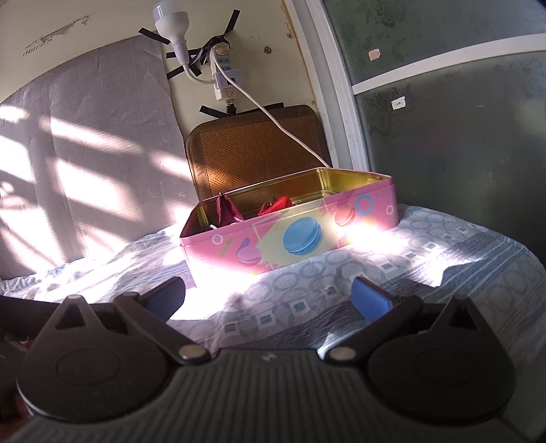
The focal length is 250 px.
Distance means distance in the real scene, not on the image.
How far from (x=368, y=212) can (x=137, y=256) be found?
18.84 inches

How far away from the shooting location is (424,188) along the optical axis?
436 millimetres

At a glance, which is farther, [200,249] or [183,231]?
[183,231]

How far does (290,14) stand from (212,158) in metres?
0.514

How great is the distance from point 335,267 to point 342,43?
0.532m

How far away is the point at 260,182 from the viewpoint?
2.159ft

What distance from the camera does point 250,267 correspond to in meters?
0.308

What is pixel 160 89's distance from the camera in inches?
21.69

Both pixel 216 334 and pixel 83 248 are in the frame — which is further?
pixel 83 248

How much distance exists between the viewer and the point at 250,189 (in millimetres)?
594

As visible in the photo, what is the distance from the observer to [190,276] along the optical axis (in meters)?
0.350

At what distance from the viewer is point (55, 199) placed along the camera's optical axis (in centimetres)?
52.0

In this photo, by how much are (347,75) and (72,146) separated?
71.8cm

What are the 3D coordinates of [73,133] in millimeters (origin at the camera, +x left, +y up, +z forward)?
(504, 226, 500)

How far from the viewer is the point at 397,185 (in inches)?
20.21

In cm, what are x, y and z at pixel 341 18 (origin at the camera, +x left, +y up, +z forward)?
(-17.7, 47.1, 44.1)

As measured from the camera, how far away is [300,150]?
26.09 inches

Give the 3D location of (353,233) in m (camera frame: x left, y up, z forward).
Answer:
(-0.114, -0.018, 0.321)

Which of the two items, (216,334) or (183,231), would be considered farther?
(183,231)

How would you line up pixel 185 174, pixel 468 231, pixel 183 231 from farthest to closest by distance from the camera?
1. pixel 185 174
2. pixel 183 231
3. pixel 468 231

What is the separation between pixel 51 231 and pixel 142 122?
404mm

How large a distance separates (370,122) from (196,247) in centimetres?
47.1

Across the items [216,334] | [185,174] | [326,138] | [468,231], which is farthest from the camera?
[326,138]
